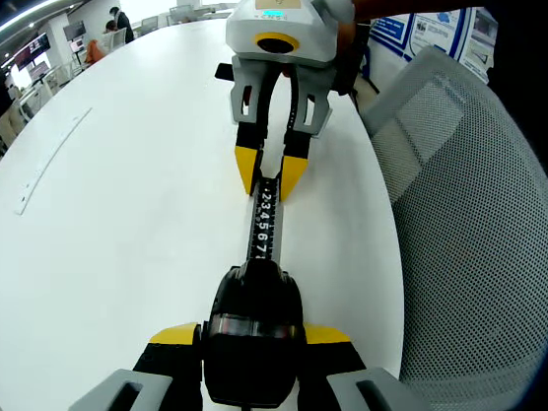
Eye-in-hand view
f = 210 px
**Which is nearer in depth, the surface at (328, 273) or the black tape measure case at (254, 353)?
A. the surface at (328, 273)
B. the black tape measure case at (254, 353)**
B. the black tape measure case at (254, 353)

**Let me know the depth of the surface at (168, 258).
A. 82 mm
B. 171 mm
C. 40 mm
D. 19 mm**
B. 171 mm

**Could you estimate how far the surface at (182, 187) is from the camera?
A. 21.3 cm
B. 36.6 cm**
A. 21.3 cm

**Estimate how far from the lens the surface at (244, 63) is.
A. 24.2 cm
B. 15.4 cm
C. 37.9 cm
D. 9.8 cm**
B. 15.4 cm

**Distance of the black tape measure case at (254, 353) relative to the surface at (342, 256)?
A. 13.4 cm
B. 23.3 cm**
A. 13.4 cm

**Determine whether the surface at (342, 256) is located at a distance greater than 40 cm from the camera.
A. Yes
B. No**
B. No

